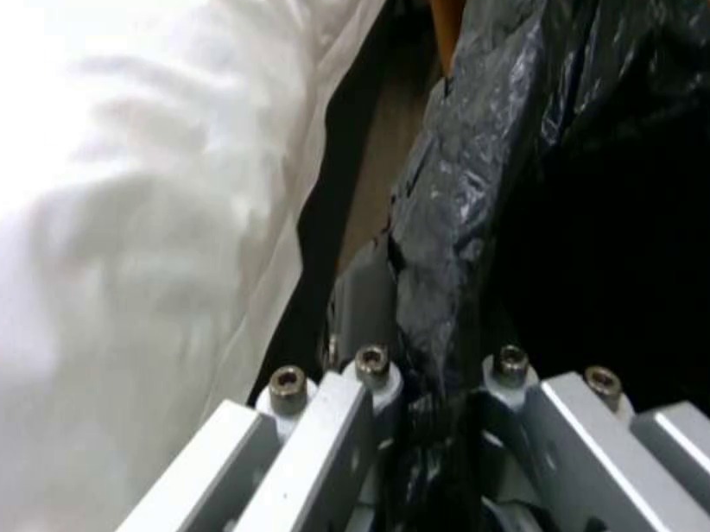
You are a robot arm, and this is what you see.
Input: Work out how far the spot at column 210, row 136 is from the camera's viewpoint. I need it in cm.
Output: 29.6 centimeters
Input: distance from camera to the spot at column 160, row 412, in cm?
Output: 24.5 centimeters
Input: which one closer to camera, the spot at column 186, row 218 or the spot at column 399, row 455?
Output: the spot at column 399, row 455
Input: which of the spot at column 614, row 456 and the spot at column 499, row 460 does the camera see from farther away
Output: the spot at column 499, row 460
Input: Give an estimate of the distance between the spot at column 186, row 218 and the spot at column 499, row 460. I need it in cm.
Output: 23.1 centimeters
Input: distance from camera to the spot at column 456, row 212, in cm?
Output: 9.8 centimeters
